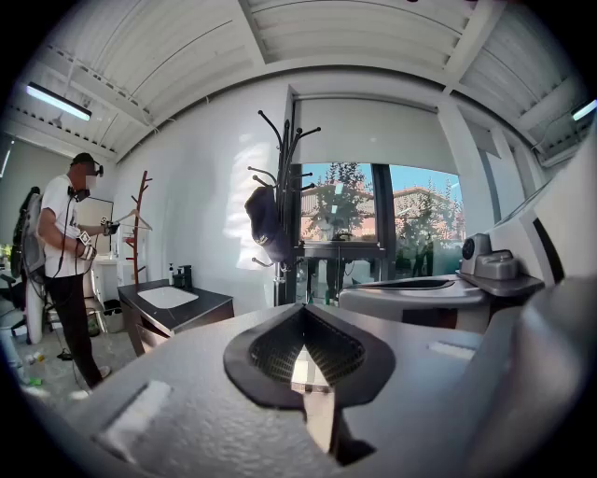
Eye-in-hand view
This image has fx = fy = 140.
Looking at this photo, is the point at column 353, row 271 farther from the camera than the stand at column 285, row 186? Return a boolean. true
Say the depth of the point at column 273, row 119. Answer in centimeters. roughly 86.8 cm
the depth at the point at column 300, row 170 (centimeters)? roughly 105.9 cm
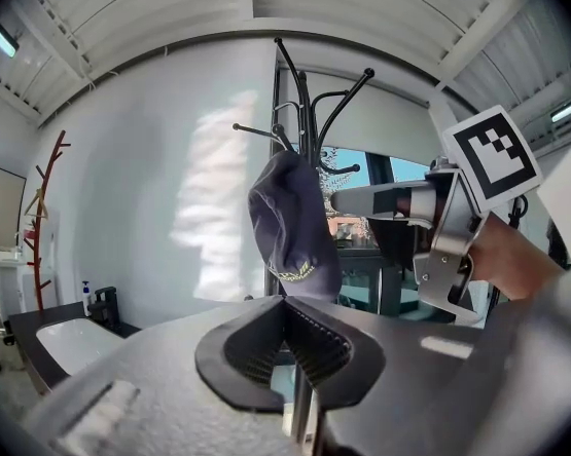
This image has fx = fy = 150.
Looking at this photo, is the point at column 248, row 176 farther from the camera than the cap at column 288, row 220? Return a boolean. true
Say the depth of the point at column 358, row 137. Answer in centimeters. roughly 83.6 cm
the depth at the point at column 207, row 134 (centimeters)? roughly 57.5 cm
